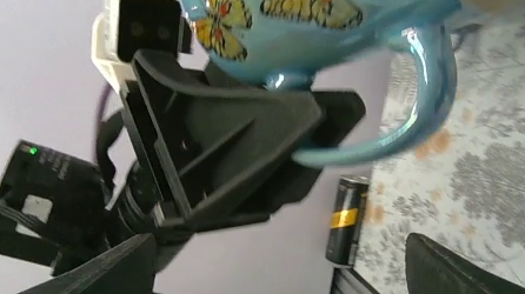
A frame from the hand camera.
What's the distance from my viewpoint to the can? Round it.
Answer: 74 centimeters
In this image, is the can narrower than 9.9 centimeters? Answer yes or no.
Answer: Yes
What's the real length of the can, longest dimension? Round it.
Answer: 15 centimeters
